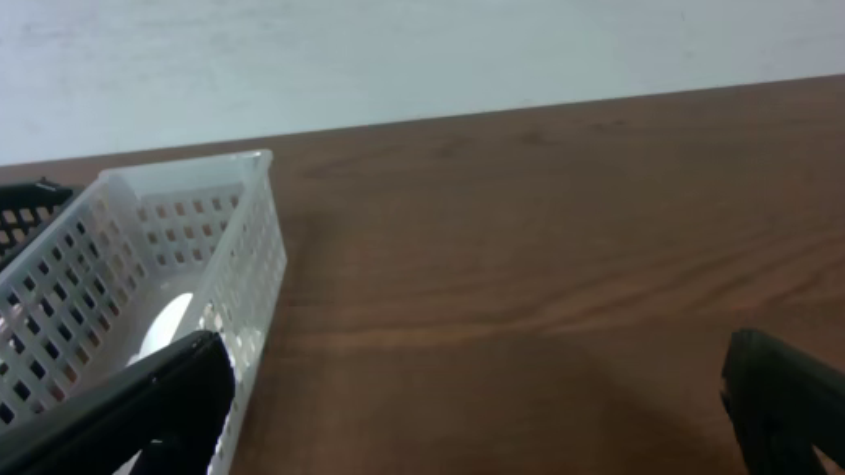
Query: Find: distance between gripper tips and the white basket at (132, 273). Give it in millimetres.
Result: 369 mm
